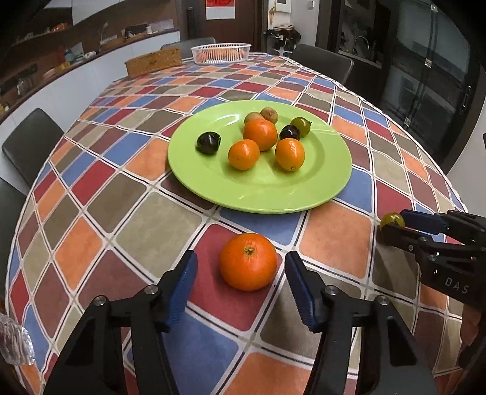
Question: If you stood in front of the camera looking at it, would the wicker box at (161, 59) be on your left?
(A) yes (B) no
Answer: B

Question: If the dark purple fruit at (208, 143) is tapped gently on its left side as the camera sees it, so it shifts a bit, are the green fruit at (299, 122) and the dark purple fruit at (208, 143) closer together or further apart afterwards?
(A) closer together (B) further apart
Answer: A

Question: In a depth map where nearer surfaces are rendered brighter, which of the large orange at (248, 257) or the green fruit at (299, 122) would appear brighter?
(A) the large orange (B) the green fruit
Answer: A

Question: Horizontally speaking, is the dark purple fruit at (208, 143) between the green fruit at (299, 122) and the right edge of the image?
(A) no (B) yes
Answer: A

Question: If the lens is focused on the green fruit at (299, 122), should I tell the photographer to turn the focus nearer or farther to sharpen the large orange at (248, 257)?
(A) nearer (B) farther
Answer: A

